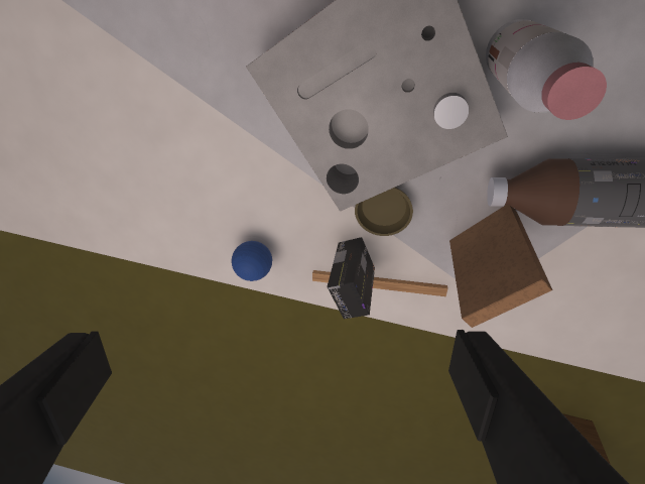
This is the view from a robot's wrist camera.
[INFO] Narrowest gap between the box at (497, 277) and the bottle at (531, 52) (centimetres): 13.8
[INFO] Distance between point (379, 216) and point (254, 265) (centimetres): 17.7
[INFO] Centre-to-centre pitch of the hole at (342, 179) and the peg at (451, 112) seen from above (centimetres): 12.5
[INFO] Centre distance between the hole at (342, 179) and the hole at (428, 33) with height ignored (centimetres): 15.4
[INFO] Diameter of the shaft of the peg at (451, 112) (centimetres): 2.9
